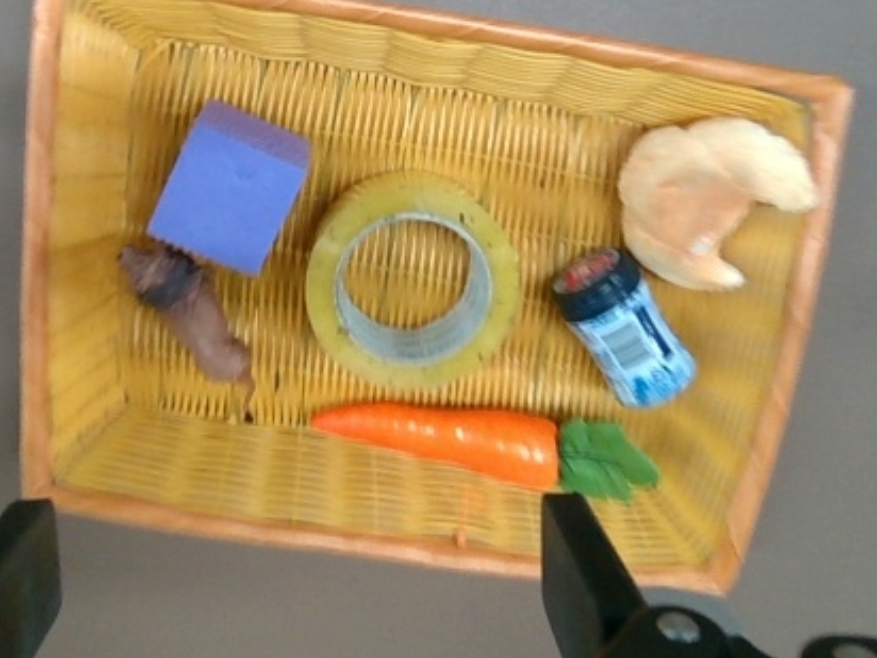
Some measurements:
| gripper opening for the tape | 109 mm |
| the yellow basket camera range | 455 mm |
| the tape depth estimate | 443 mm |
